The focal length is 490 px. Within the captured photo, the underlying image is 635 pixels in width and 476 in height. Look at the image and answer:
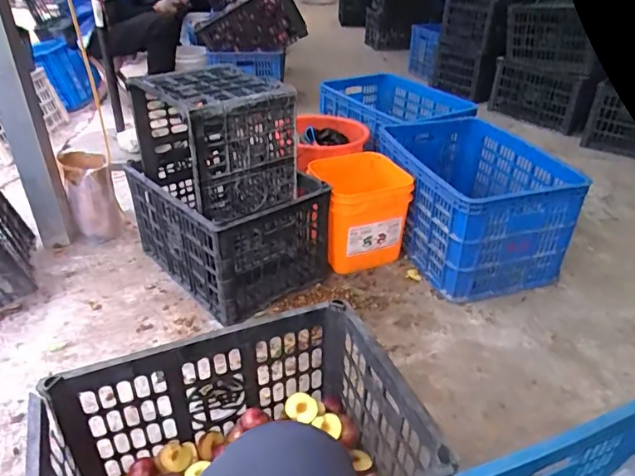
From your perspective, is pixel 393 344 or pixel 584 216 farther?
pixel 584 216

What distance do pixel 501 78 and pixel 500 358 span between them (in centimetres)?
188.0

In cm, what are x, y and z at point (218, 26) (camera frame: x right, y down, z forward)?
(-46.7, -99.8, 232.6)

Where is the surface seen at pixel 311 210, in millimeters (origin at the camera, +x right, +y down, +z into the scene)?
(-15, -70, 1244)

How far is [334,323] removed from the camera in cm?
86.6

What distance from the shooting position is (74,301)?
4.170ft

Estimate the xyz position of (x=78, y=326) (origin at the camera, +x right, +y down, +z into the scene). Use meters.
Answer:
(-0.576, 0.213, 1.186)

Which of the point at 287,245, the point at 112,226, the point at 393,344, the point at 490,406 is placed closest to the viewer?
the point at 490,406

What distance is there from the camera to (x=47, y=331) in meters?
1.18

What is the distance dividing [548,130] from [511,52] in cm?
46.3

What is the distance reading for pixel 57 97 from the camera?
2.43 meters

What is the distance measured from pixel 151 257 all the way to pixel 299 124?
0.68m

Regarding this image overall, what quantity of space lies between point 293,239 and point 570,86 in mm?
1689

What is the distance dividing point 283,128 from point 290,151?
5.9 centimetres

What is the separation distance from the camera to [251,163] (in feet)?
3.95

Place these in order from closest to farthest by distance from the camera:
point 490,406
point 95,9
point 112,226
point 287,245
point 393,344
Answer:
point 490,406 → point 393,344 → point 287,245 → point 112,226 → point 95,9

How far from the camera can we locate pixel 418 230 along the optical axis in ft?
4.52

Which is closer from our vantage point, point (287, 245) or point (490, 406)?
point (490, 406)

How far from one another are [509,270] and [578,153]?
1.19m

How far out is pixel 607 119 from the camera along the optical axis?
215.8cm

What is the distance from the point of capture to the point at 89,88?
2565 millimetres

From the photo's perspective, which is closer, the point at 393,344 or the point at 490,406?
the point at 490,406

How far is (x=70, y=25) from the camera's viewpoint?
7.721ft
